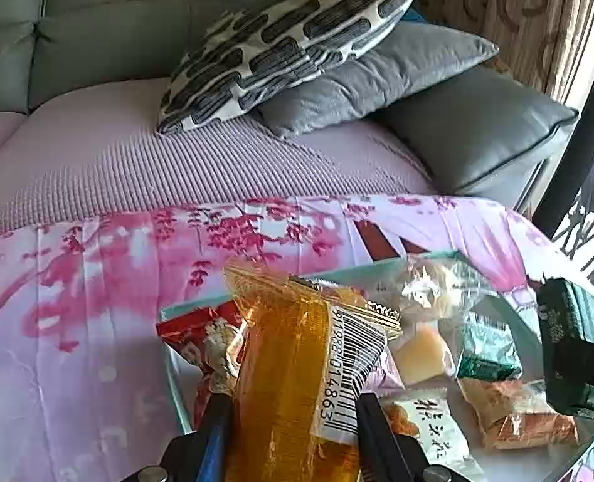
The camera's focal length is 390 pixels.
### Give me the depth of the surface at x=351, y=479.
Roughly 9.4 centimetres from the viewpoint.

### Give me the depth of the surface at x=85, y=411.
Roughly 21.2 centimetres from the viewpoint.

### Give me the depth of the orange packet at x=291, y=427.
Roughly 9.2 centimetres from the viewpoint.

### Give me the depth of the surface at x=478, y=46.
Roughly 53.8 centimetres from the viewpoint.

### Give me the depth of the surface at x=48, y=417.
Roughly 20.2 centimetres from the viewpoint.

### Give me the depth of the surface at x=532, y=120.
Roughly 52.9 centimetres from the viewpoint.

